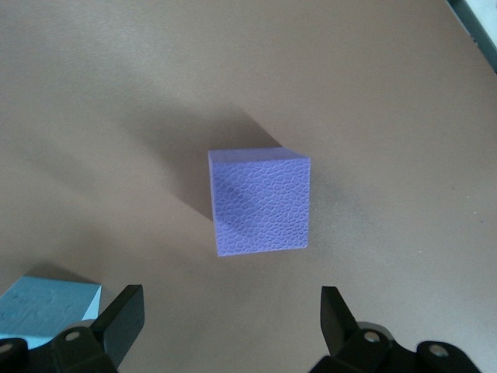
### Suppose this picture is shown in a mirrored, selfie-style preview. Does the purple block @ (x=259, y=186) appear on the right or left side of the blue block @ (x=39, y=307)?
left

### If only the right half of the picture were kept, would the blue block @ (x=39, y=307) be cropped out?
yes

